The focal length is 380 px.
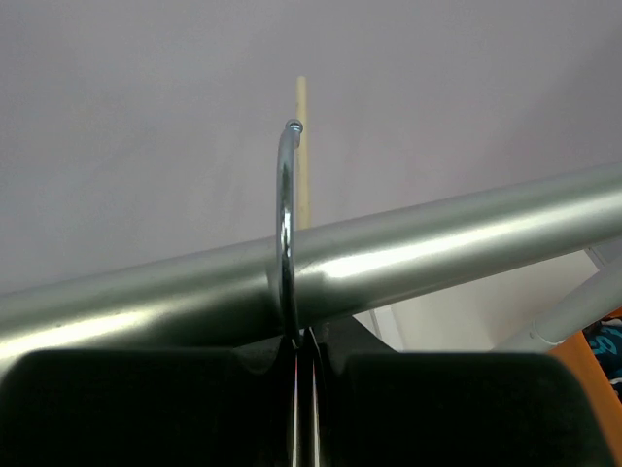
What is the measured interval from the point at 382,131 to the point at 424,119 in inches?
2.29

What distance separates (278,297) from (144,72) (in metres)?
0.361

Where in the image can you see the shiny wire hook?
[285,213]

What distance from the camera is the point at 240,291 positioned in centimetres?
8.5

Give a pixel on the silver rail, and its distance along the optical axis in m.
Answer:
(457, 233), 0.092 m

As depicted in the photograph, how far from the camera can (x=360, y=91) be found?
43.9cm

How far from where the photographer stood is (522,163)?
630 millimetres

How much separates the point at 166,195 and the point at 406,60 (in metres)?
0.339

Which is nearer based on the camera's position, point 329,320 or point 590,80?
point 329,320

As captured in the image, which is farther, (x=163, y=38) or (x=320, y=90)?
(x=320, y=90)

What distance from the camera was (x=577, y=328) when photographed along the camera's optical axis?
225 millimetres

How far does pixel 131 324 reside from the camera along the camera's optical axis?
80 mm

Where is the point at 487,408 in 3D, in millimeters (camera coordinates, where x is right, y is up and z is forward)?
(14, -14, 31)

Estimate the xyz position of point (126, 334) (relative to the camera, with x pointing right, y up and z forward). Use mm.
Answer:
(-39, -20, 79)

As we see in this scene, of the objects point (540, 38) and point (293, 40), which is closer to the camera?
point (293, 40)

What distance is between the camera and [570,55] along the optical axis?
470mm

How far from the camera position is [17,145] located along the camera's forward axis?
15.52 inches

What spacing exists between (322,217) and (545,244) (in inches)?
20.78

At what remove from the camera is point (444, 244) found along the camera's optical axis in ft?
0.301
